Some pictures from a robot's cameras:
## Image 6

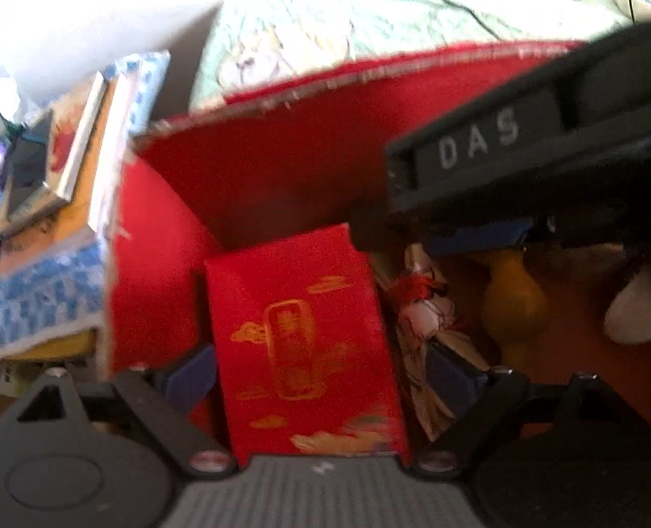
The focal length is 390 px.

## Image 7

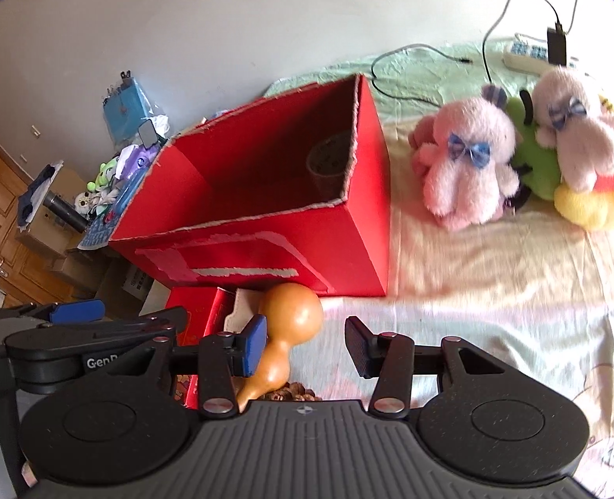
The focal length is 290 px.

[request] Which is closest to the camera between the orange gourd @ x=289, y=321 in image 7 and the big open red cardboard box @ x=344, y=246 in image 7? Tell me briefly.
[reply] The big open red cardboard box is closest.
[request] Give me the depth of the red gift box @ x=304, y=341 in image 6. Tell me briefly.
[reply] Looks like 7.5 in.
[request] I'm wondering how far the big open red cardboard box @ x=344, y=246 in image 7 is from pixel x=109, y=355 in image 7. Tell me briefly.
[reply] 6.2 in
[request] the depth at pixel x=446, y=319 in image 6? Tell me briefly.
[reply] Roughly 7.3 in from the viewpoint.
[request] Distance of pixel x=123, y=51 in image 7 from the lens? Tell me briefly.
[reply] It's about 24.9 in away.
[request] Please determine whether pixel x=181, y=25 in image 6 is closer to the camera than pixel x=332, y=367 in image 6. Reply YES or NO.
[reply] NO
